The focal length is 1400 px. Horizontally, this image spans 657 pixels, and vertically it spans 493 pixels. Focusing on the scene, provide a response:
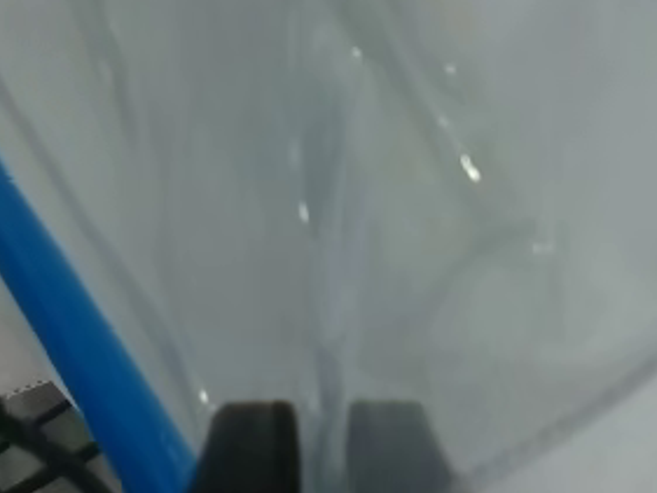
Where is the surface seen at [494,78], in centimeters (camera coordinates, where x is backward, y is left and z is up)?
(-28.6, -3.4, 3.4)

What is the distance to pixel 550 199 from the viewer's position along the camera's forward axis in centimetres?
28.3

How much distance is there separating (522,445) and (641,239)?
73 millimetres

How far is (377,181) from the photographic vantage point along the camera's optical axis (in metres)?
0.315

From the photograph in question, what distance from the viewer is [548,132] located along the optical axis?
27.7cm

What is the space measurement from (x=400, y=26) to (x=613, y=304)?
7.7 cm

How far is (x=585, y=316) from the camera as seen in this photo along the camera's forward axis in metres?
0.284

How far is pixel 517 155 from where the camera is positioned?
288 millimetres

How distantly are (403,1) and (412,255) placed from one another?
0.185 feet

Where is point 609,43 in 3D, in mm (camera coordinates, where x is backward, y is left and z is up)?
(-255, -51, 37)

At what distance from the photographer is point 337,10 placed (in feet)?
1.049

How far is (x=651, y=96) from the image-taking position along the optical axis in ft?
0.821

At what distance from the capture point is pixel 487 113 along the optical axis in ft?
0.956

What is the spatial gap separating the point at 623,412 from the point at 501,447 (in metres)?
0.040

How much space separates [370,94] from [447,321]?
2.10 inches

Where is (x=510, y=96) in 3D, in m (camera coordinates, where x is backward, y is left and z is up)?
(-0.283, -0.037, 0.030)

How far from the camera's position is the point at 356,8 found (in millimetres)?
316
